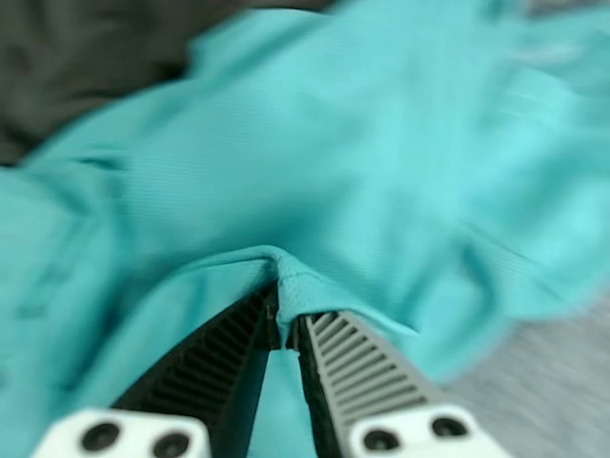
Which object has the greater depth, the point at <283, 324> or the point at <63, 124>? the point at <63, 124>
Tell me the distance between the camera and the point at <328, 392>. 8.4 cm
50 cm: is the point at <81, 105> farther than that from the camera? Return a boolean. false
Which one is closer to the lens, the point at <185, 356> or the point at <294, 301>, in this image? the point at <185, 356>
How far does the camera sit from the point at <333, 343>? 9.9 cm
